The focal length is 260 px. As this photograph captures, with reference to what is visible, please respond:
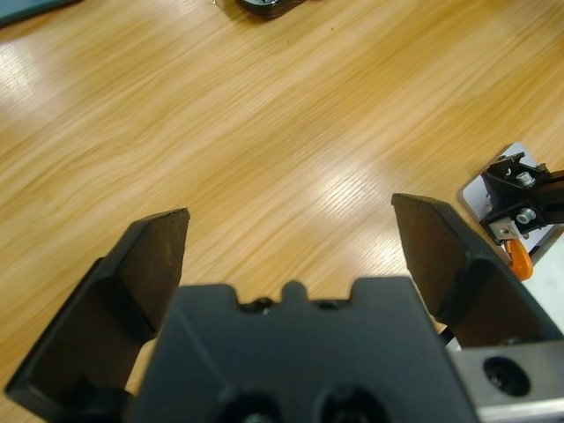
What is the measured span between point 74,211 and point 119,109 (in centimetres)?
11.1

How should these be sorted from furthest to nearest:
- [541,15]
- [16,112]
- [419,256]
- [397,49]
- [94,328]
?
[541,15], [397,49], [16,112], [419,256], [94,328]

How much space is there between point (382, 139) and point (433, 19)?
17.4 centimetres

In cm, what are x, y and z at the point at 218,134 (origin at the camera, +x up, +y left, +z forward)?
(10.0, 7.3, 27.8)

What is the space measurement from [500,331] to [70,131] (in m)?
0.355

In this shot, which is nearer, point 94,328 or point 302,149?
point 94,328

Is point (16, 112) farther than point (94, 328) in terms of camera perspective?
Yes

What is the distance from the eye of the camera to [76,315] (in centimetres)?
6.3

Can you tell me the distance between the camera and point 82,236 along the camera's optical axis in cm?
25.5

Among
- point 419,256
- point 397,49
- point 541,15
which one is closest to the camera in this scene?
point 419,256

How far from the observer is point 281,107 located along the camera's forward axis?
289 mm

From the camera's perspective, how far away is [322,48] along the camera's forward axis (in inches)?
11.78

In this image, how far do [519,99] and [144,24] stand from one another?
1.504 ft

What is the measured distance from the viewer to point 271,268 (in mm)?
278

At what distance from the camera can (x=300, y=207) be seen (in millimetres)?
286

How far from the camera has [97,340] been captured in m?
0.069

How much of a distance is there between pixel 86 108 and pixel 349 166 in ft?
0.918

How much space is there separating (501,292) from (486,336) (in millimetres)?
14

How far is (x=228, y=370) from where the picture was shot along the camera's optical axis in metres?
0.043

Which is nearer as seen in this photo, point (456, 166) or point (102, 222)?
point (102, 222)

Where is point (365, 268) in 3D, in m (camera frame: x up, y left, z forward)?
(-0.044, -0.086, 0.292)

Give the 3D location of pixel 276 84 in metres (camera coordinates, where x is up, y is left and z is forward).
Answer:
(0.160, 0.013, 0.290)

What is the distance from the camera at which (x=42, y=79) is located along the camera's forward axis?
25.7 centimetres
